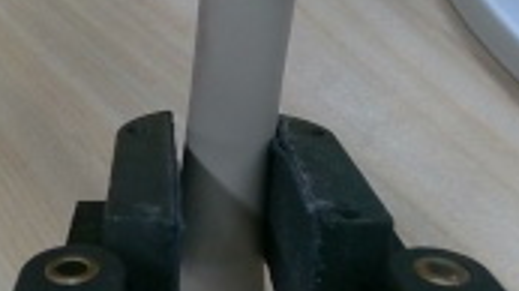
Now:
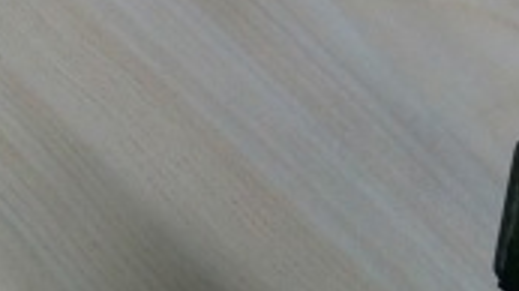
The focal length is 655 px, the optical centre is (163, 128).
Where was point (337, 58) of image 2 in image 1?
out of view
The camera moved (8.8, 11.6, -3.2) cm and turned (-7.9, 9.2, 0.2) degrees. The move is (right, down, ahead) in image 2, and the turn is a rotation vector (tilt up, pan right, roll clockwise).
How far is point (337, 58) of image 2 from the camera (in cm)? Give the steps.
Match in image 1: out of view, so can't triangulate
Estimated depth ≈ 17.0 cm
